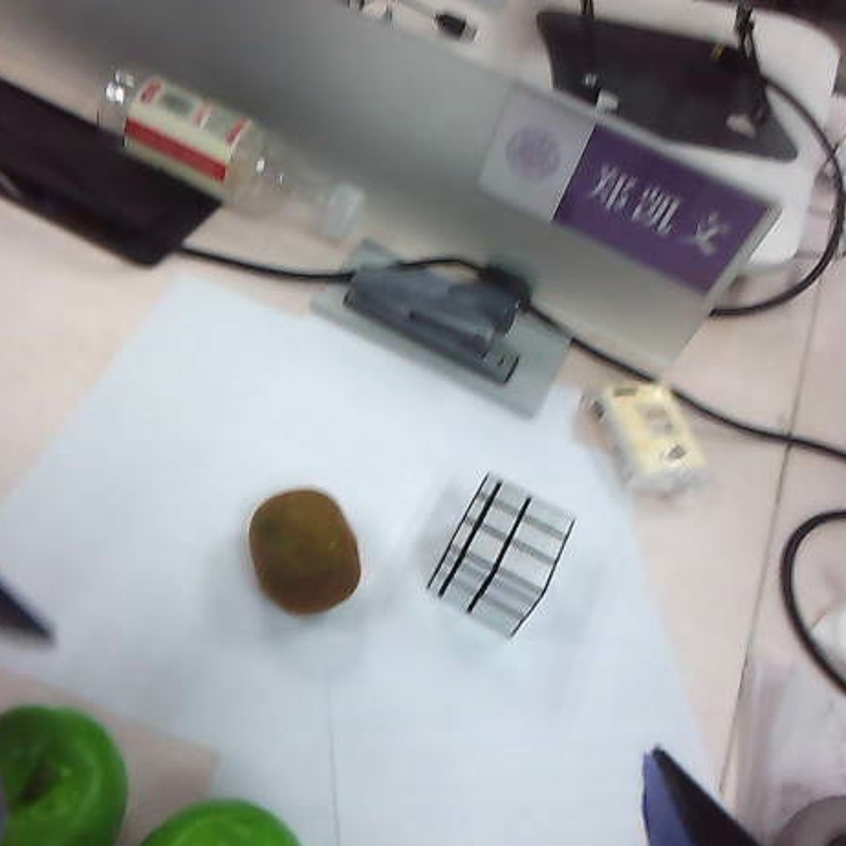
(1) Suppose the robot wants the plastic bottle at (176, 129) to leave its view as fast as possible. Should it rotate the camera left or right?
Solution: right
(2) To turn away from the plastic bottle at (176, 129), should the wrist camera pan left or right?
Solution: right
